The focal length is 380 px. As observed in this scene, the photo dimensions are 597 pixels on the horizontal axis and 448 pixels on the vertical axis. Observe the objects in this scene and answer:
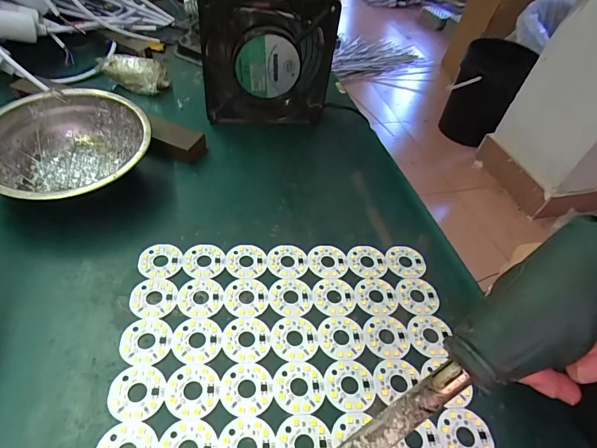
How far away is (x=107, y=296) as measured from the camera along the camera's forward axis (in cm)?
24.8

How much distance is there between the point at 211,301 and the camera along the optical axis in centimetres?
25.4

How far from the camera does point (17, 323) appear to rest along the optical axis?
0.23 metres

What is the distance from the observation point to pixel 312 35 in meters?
0.35

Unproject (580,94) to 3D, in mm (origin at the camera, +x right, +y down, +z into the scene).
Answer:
(990, -452, 1395)

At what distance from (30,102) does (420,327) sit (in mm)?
358

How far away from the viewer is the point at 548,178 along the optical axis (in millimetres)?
1475

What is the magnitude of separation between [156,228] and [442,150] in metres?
1.75

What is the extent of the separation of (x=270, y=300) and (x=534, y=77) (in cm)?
164.4

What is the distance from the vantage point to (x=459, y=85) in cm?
165.8

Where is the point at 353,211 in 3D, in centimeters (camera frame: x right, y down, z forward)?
(4.7, -1.0, 32.8)

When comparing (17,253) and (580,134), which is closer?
(17,253)

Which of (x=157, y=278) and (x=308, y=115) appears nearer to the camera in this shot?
(x=157, y=278)

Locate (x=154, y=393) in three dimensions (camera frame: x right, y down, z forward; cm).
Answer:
(-8.1, 9.6, 20.9)

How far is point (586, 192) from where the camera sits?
1506mm

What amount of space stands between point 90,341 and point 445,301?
0.24 metres

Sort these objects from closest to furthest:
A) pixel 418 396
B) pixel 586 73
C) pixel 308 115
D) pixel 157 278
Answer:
pixel 418 396 → pixel 157 278 → pixel 308 115 → pixel 586 73

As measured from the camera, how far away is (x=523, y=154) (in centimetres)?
161.0

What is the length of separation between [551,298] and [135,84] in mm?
419

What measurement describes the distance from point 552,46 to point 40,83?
5.333 feet

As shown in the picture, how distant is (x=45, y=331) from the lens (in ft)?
0.74

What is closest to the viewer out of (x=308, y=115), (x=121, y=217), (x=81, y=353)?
(x=81, y=353)

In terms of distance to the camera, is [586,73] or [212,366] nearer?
[212,366]
